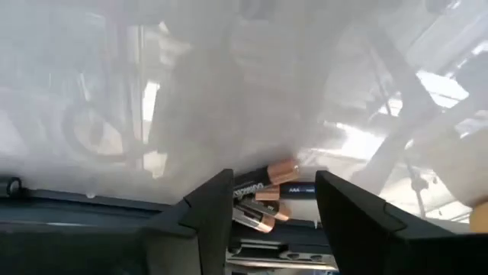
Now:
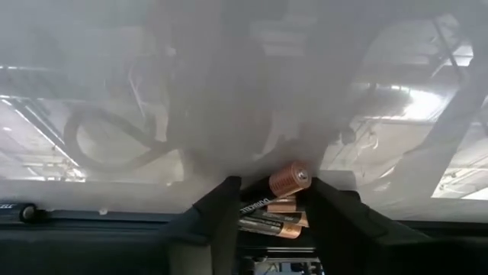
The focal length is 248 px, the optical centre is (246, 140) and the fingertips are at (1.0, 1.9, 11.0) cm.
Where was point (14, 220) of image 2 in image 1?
[1, 193]
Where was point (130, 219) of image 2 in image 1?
[115, 206]
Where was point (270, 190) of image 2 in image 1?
[267, 177]
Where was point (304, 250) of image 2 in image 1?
[271, 246]
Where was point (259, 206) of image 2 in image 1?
[251, 191]
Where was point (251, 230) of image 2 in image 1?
[237, 220]
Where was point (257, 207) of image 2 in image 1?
[249, 192]
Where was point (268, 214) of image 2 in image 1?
[255, 202]
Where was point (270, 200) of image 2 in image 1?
[264, 185]
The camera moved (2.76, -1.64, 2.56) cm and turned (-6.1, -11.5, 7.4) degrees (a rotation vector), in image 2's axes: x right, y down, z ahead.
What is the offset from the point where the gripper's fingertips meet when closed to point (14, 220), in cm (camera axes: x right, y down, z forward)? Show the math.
In image 1: (1, 193)
Lens distortion: small
Corrected for the turn = (1, 193) rotated by (6.1, 11.5, -7.4) degrees = (93, 183)
Disparity in x = 93 − 14 = 79 px
Pixels from centre = 93 − 246 = -153 px
Depth = (focal length × move right − pixels from centre × move ahead) ÷ disparity = (248 × 2.76 − (-153) × 2.56) ÷ 79 = (684.48 − (-391.68)) ÷ 79 = 1076.16 ÷ 79 = 13.6 cm
Right of the camera ≈ -12.9 cm
Down from the camera ≈ 4.5 cm
From the fingertips = (right, down, depth) − fingertips = (-12.9, 4.5, 13.6) − (1.0, 1.9, 11.0) = (-13.9, 2.6, 2.6) cm
Between the fingers? no
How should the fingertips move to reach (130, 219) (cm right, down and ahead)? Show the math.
In image 1: (115, 206)
Lens distortion: small
Corrected for the turn = (115, 206) rotated by (6.1, 11.5, -7.4) degrees = (182, 186)
Disparity in x = 182 − 130 = 52 px
Pixels from centre = 182 − 246 = -64 px
Depth = (focal length × move right − pixels from centre × move ahead) ÷ disparity = (248 × 2.76 − (-64) × 2.56) ÷ 52 = (684.48 − (-163.84)) ÷ 52 = 848.32 ÷ 52 = 16.3 cm
Right of the camera = (x − centre x) × depth ÷ focal length = (130 − 246) × 16.3 ÷ 248 = -7.6 cm
Down from the camera = (y − centre y) × depth ÷ focal length = (219 − 140) × 16.3 ÷ 248 = 5.2 cm
From the fingertips = (right, down, depth) − fingertips = (-7.6, 5.2, 16.3) − (1.0, 1.9, 11.0) = (-8.6, 3.3, 5.3) cm
Between the fingers? no
